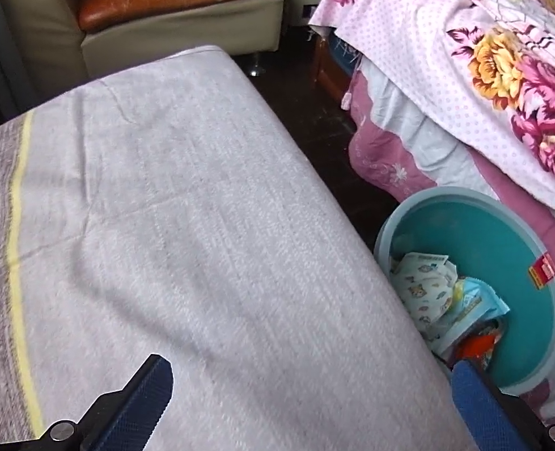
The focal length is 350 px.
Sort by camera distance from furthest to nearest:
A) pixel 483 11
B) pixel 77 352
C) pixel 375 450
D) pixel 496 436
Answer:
pixel 483 11 → pixel 77 352 → pixel 375 450 → pixel 496 436

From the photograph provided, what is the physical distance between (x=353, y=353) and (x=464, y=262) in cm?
31.2

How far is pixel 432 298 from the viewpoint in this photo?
1.112 ft

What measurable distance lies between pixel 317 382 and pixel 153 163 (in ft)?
0.70

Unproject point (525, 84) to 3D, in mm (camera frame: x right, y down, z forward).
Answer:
(308, -193, 337)

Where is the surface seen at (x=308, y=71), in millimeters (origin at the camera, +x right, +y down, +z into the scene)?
(110, -604, 1269)

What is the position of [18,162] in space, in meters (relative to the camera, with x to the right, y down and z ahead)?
(-0.267, -0.073, 0.282)

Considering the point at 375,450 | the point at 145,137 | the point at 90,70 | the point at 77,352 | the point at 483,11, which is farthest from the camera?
the point at 90,70

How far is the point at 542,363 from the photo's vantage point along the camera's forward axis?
24.9 cm

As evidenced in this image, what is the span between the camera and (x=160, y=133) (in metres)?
0.30

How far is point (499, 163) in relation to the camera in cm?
37.7

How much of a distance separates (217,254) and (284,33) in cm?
145.5

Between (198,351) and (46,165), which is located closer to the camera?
(198,351)

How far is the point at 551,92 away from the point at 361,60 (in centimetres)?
40.6

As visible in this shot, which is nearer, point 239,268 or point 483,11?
point 239,268

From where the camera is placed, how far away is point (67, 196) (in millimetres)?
258

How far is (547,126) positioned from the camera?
1.029 feet

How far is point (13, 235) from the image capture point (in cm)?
23.4

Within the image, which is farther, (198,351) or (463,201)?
(463,201)

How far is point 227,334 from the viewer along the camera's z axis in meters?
0.20

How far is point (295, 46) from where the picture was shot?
4.442ft

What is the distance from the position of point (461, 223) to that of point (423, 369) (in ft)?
0.83

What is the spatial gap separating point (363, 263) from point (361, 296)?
2.6cm
